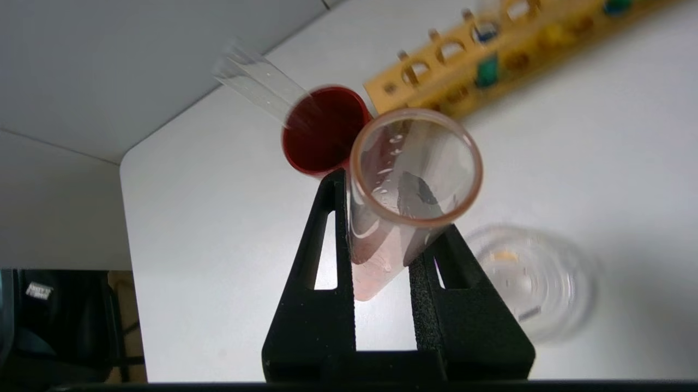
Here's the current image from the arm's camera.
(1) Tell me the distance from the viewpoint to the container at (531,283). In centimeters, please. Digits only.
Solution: 28.8
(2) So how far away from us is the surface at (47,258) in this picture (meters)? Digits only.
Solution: 0.779
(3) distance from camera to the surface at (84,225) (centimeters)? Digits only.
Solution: 70.9
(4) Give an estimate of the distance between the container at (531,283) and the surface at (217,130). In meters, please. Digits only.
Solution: 0.407
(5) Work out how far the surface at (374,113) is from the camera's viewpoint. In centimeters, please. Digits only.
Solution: 38.2
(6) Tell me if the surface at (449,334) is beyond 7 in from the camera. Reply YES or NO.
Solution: NO
